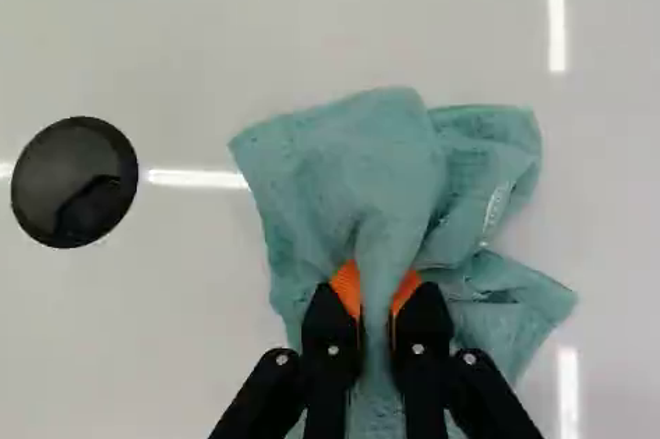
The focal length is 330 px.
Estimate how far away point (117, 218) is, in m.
0.219
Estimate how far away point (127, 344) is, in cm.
20.7
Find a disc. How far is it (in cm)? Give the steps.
Pixel: (73, 184)
Opposite edges: (25, 231), (121, 134)
Apparent size = √((121 − 25)² + (231 − 134)²) = 136 px
Real size ≈ 9.0 cm
Distance = focal length × real size ÷ apparent size = 330 × 9.0 ÷ 136 = 21.8 cm
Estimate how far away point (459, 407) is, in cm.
12.0
